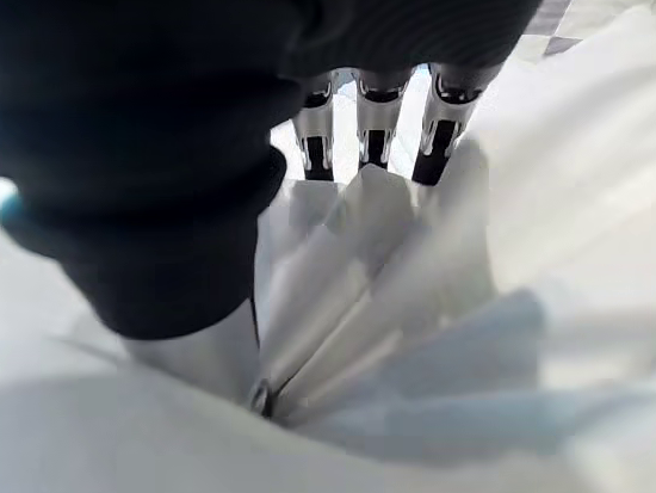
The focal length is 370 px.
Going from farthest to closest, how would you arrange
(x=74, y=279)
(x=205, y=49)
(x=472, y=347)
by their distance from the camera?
1. (x=472, y=347)
2. (x=74, y=279)
3. (x=205, y=49)

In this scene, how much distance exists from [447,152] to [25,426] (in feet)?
0.501

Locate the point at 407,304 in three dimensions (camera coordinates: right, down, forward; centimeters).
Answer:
(3.3, 2.4, 15.4)

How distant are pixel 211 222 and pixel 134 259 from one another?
14 millimetres

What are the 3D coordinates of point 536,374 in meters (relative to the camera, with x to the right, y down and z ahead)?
(0.073, 0.045, 0.131)

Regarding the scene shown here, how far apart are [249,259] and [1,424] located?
0.078 m

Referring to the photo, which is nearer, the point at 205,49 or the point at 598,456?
the point at 205,49

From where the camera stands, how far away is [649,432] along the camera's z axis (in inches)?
4.33

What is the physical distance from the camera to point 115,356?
10.4 cm

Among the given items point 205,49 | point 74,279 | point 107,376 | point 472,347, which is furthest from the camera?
point 472,347

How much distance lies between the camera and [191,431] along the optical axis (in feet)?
0.300

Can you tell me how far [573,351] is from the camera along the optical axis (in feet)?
0.438

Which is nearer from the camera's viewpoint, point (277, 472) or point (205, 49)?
point (205, 49)

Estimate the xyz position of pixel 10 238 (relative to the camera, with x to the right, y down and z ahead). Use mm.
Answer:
(-55, -1, 65)

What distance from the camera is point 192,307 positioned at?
0.254ft

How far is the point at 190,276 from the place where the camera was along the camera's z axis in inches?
2.78

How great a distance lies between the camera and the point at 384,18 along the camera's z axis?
0.215 feet

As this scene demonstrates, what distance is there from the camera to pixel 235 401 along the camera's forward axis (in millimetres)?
101

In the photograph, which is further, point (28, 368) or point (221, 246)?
point (28, 368)

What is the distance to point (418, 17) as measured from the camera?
0.220ft
